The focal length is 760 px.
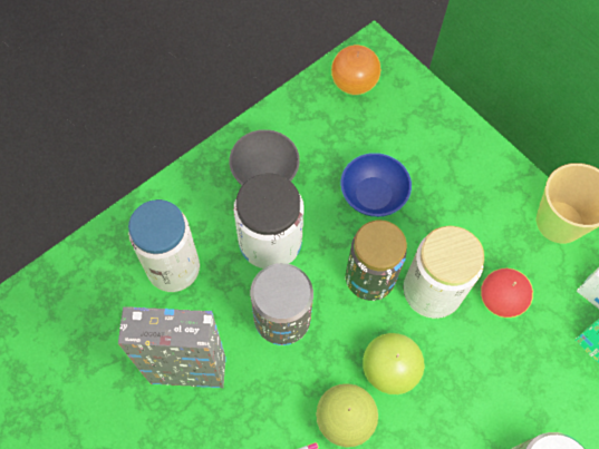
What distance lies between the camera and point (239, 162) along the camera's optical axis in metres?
1.062

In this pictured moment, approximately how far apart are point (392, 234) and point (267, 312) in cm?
17.4

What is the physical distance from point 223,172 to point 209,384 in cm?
30.5

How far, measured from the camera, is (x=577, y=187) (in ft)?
3.343

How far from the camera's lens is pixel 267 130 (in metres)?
1.062

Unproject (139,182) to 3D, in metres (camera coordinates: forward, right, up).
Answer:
(1.817, -0.388, 0.103)

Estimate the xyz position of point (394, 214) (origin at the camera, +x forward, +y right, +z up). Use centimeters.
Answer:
(104.6, 13.0, 1.4)

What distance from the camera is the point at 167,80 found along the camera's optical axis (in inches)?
76.18

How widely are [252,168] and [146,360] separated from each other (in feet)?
1.141

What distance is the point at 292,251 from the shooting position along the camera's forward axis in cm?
97.9

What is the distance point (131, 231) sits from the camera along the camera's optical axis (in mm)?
869

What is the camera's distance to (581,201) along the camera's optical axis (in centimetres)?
103.1

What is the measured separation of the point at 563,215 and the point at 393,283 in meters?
0.270

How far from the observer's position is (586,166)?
3.225 ft

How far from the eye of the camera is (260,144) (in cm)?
107.4

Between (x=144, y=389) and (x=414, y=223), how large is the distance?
1.380ft

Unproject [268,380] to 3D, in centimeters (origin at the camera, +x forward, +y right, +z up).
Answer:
(95.2, -4.0, -19.6)
